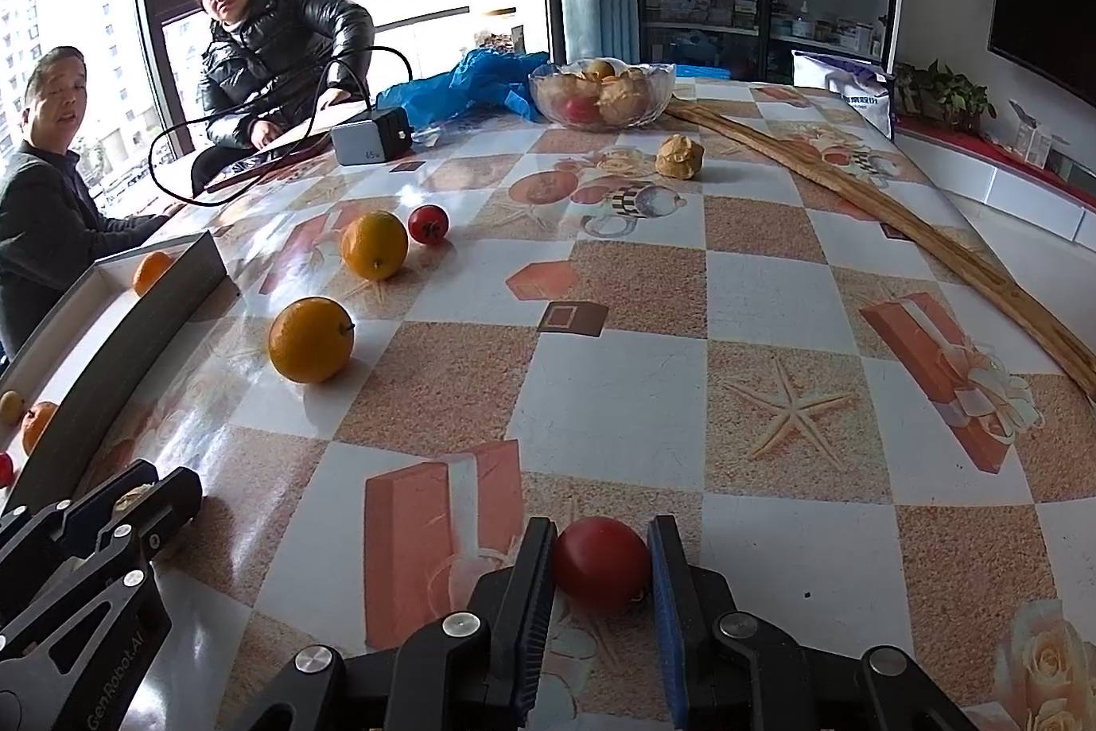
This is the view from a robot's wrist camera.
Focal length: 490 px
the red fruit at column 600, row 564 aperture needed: 0.9 in
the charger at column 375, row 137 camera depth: 12.9 in
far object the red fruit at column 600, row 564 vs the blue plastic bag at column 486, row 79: the blue plastic bag
